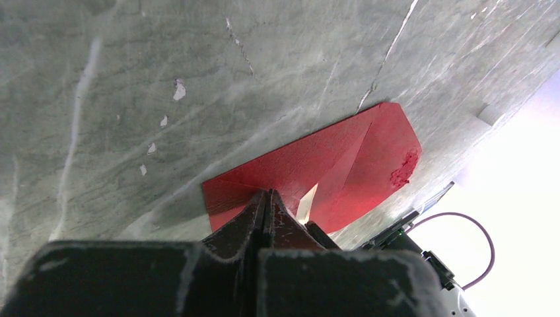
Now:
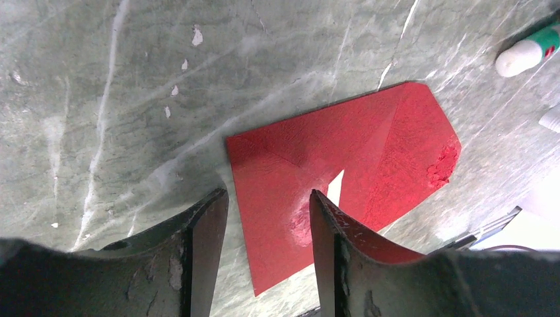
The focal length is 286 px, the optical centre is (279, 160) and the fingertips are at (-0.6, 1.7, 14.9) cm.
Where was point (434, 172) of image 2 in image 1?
[397, 175]
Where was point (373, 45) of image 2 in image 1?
[357, 75]
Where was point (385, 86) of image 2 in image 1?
[363, 109]
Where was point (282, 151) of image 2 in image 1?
[258, 182]
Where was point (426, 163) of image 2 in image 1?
[391, 169]
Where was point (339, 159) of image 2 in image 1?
[312, 178]
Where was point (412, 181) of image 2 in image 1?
[376, 185]
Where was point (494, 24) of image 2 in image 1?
[460, 43]
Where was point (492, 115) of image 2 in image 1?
[445, 118]
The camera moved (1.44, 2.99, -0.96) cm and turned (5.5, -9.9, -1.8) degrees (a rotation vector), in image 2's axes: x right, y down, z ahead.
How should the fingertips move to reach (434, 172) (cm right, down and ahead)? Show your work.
In image 1: (397, 175)
Lens distortion: small
With the camera's turn undone = (397, 175) rotated by (-5.5, 9.9, 1.8) degrees = (461, 211)
Disparity in y = 211 - 172 = 39 px
Pixels from centre = 211 - 160 = 51 px
Depth = (focal length * move down - pixels from centre * move ahead) / disparity = (286 * 2.99 - 51 * (-0.96)) / 39 = (855.14 - (-48.96)) / 39 = 904.1 / 39 = 23.2 cm
Right of the camera = (x - centre x) * depth / focal length = (434 - 279) * 23.2 / 286 = 12.6 cm
Down from the camera = (y - centre y) * depth / focal length = (172 - 160) * 23.2 / 286 = 1.0 cm
From the fingertips = (right, down, depth) - fingertips = (12.6, 1.0, 23.2) - (-0.6, 1.7, 14.9) = (13.2, -0.7, 8.3) cm
Would closing now pinch that exact spot? no
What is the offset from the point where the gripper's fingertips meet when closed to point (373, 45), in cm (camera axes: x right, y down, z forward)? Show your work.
In image 1: (357, 75)
Lens distortion: small
With the camera's turn undone = (357, 75) rotated by (-5.5, 9.9, 1.8) degrees = (413, 103)
Disparity in y = 103 - 45 = 58 px
Pixels from centre = 103 - 160 = -57 px
Depth = (focal length * move down - pixels from centre * move ahead) / disparity = (286 * 2.99 - (-57) * (-0.96)) / 58 = (855.14 - 54.72) / 58 = 800.42 / 58 = 13.8 cm
Right of the camera = (x - centre x) * depth / focal length = (373 - 279) * 13.8 / 286 = 4.5 cm
Down from the camera = (y - centre y) * depth / focal length = (45 - 160) * 13.8 / 286 = -5.5 cm
From the fingertips = (right, down, depth) - fingertips = (4.5, -5.5, 13.8) - (-0.6, 1.7, 14.9) = (5.1, -7.2, -1.1) cm
Would closing now pinch that exact spot? no
